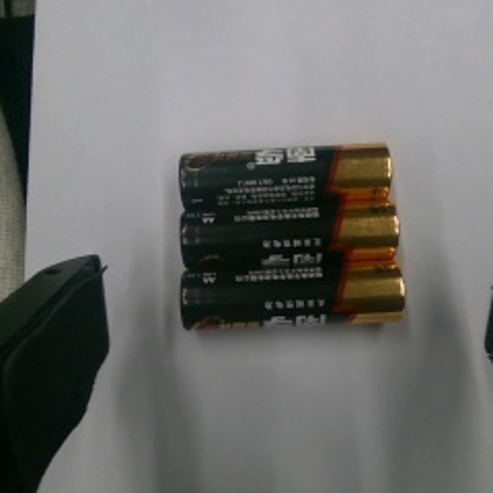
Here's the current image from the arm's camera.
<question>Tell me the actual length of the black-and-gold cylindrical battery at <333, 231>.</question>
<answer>5 centimetres.</answer>
